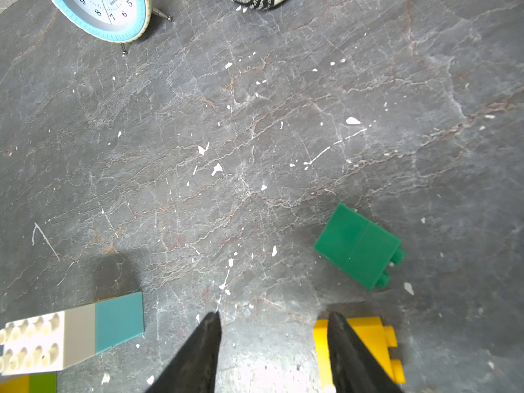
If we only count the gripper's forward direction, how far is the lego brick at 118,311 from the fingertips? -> about 5.3 centimetres
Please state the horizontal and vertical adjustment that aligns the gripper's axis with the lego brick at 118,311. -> left 12.4 centimetres, down 6.5 centimetres
